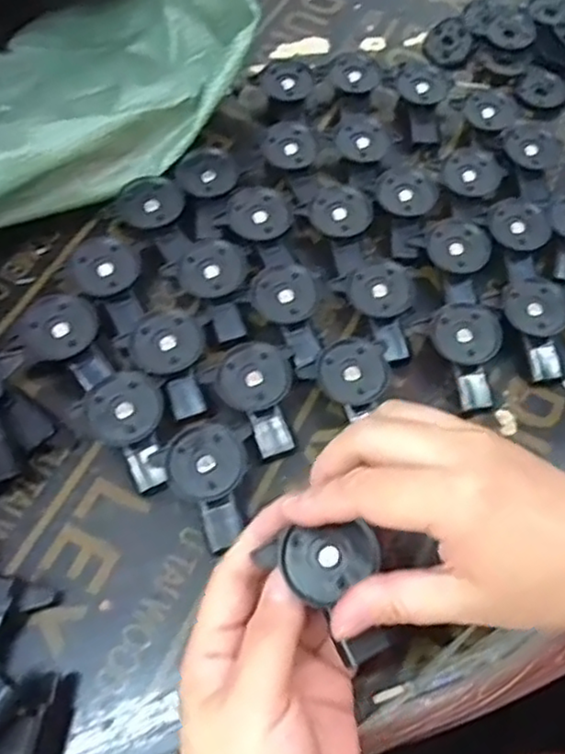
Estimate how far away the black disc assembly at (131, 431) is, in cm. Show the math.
Endpoints: (138, 371), (139, 493)
Real span ~ 7.0 cm
Span in the image = sqrt((139 - 138)**2 + (493 - 371)**2) = 122 px
Focal length ~ 660 px
Depth = focal length * real span / span in the image = 660 * 7.0 / 122 = 37.9 cm
